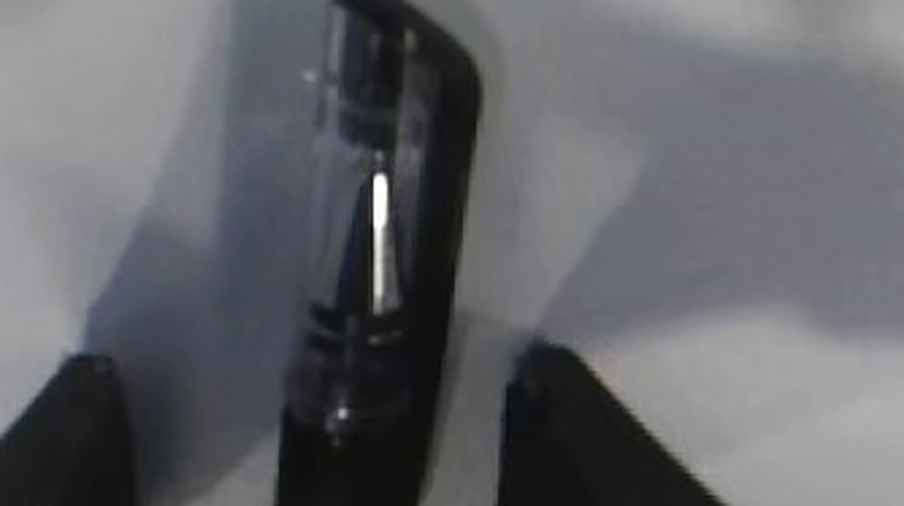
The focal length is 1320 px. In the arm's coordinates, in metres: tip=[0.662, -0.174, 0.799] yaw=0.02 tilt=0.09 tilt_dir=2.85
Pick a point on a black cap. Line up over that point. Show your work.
Black cap: pixel (372, 247)
Going straight down, the gripper lands at: (310, 391)
Gap right in the picture ~ 0.005 m
Gap up in the picture ~ 0.018 m
Picture right, in the arm's axes = (cos(yaw), sin(yaw)) = (cos(0.02), sin(0.02)) = (1.000, 0.020)
Picture up, in the arm's axes = (-sin(yaw), cos(yaw)) = (-0.020, 1.000)
Move = gap right * picture right + gap up * picture up = 0.005 * (1.000, 0.020) + 0.018 * (-0.020, 1.000) = (0.005, 0.018) m
New position = tip + move = (0.662, -0.174) + (0.005, 0.018) = (0.667, -0.156) m
Distance to move = sqrt(0.005**2 + 0.018**2) = 0.019 m
Lined up before moving (within 0.02 m)? 0.019 < 0.02, so yes
